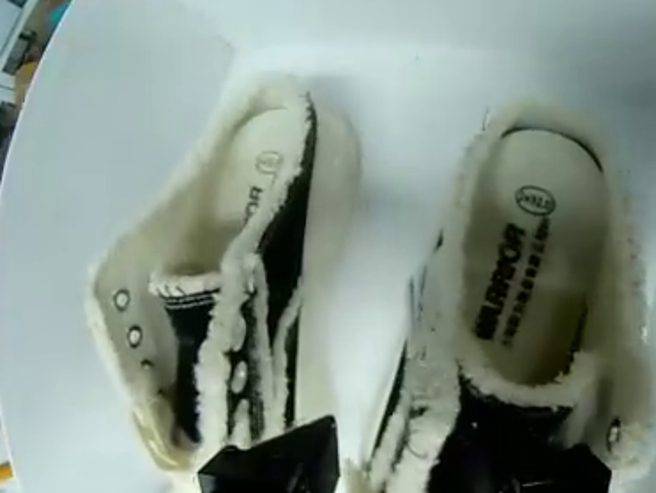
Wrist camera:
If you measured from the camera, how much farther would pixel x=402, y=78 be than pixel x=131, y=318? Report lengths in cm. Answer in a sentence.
How much farther pixel x=402, y=78 is than pixel x=131, y=318 from the camera: 5.0 cm.
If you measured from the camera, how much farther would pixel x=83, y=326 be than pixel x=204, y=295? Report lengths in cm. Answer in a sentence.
How much farther pixel x=83, y=326 is than pixel x=204, y=295 from the camera: 3.9 cm.
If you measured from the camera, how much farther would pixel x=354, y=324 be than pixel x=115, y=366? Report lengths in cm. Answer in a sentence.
How much farther pixel x=354, y=324 is than pixel x=115, y=366 from the camera: 5.7 cm.
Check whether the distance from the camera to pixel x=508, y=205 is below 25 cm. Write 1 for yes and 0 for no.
1
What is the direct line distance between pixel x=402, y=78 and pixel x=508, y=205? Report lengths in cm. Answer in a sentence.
The distance from pixel x=402, y=78 to pixel x=508, y=205 is 10.6 cm.
